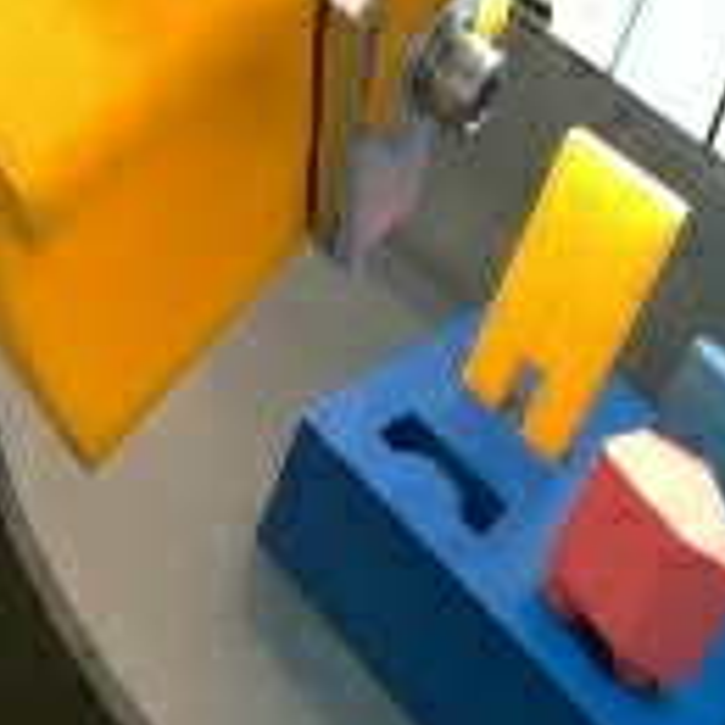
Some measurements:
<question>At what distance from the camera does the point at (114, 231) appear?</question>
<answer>Around 10.8 centimetres</answer>
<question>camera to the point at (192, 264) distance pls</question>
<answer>Around 12.1 centimetres</answer>
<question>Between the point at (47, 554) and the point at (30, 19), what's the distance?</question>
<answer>Around 23.5 centimetres</answer>
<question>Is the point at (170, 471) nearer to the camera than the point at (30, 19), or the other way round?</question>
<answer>The point at (30, 19)</answer>
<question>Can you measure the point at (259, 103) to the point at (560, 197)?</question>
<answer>Around 29.3 centimetres</answer>
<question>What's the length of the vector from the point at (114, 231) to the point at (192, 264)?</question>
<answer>Around 1.5 centimetres</answer>
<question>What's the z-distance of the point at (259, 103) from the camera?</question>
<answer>Around 11.4 centimetres</answer>
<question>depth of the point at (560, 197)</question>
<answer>Around 38.9 centimetres</answer>
